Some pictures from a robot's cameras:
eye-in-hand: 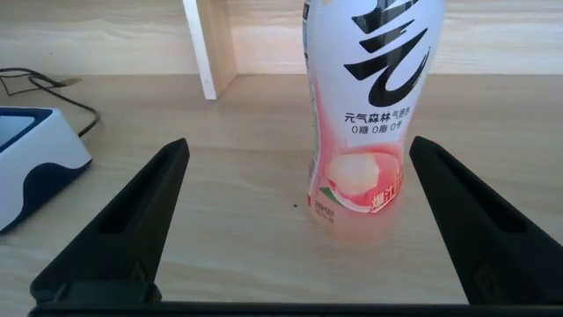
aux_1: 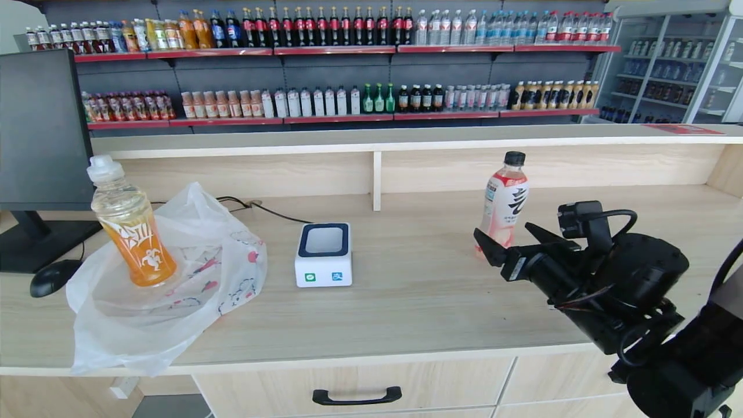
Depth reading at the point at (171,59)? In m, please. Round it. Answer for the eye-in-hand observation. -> Around 0.50m
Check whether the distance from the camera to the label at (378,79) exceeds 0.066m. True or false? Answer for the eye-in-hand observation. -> True
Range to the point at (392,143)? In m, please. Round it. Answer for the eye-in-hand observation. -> Around 0.16m
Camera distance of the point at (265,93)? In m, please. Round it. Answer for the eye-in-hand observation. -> Around 0.42m
